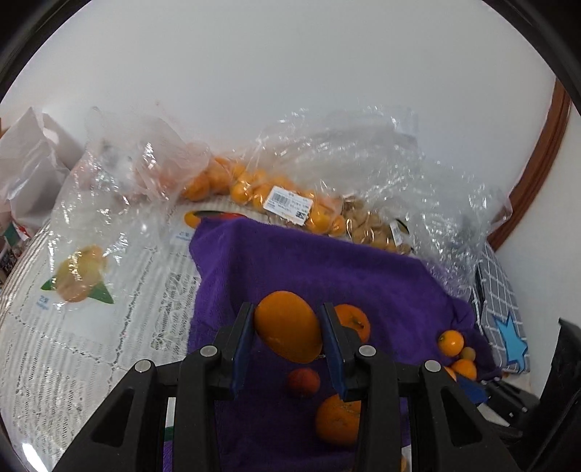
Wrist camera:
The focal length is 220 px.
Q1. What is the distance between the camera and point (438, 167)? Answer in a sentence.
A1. I'd estimate 25.3 centimeters.

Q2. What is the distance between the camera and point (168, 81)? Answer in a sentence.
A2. I'd estimate 23.1 centimeters.

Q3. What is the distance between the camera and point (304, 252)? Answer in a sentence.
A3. I'd estimate 23.2 centimeters.

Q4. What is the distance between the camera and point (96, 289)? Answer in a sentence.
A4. I'd estimate 13.9 centimeters.

